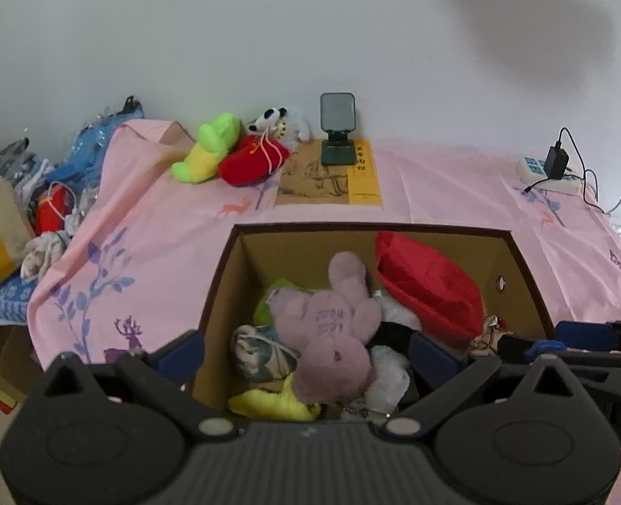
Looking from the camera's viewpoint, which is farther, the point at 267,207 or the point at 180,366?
the point at 267,207

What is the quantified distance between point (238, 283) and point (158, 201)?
32.9 cm

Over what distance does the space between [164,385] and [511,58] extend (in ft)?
2.528

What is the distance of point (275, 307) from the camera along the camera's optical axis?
1.035 ft

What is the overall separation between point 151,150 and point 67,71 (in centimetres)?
40.6

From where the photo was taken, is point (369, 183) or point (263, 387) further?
point (369, 183)

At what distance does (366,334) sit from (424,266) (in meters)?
0.089

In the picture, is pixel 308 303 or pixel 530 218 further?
pixel 530 218

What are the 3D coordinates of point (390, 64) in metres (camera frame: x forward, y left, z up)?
(0.556, -0.163, 0.382)

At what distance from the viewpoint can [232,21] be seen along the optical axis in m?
0.509

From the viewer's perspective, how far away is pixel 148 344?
370mm

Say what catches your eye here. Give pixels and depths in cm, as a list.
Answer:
- red drawstring pouch (254, 164): 58.1 cm
- phone stand (338, 131): 59.8 cm
- yellow-green toy (275, 402): 27.3 cm
- pale purple plush (331, 336): 25.8 cm
- small panda toy (270, 119): 60.2 cm
- green plush (209, 149): 55.2 cm

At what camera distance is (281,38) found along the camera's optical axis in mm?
536

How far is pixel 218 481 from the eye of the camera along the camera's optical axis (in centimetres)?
4.1

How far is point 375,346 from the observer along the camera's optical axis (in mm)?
271

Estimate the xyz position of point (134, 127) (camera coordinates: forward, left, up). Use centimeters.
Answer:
(57.6, 38.0, 27.1)

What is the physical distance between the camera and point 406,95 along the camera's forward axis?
600mm

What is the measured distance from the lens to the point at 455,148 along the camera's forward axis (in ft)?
2.168
